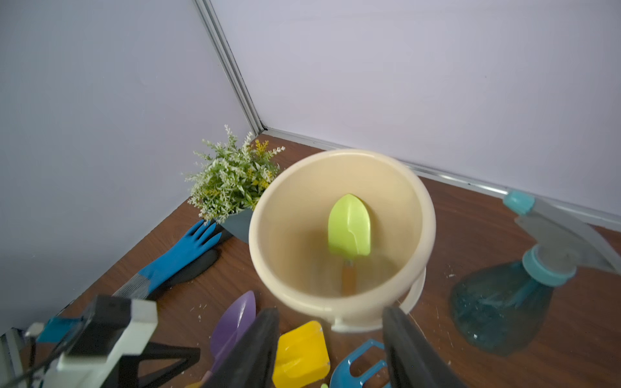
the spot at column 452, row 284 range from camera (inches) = 14.5
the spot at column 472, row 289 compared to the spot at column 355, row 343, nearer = spot at column 472, row 289
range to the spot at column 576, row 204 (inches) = 15.2
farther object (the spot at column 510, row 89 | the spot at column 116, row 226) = spot at column 116, row 226
